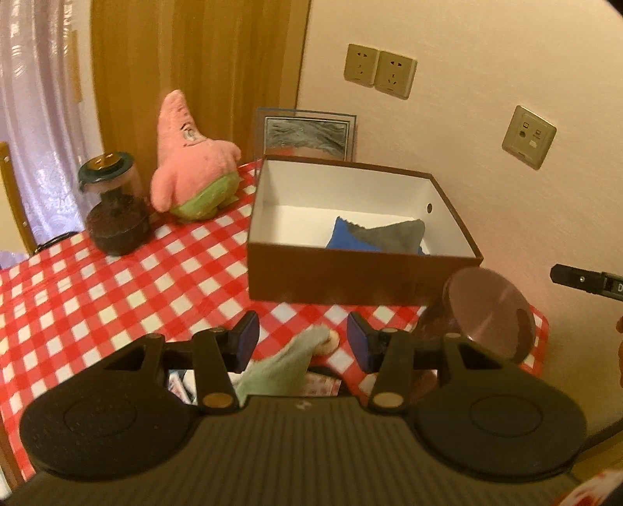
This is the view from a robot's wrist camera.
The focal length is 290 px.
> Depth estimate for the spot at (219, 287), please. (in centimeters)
43.2 cm
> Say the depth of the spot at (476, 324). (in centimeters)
20.0 cm
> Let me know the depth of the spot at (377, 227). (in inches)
22.9 in
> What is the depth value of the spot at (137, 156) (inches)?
19.1 in
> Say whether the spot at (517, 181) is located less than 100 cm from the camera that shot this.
yes
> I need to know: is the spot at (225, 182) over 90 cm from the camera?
no
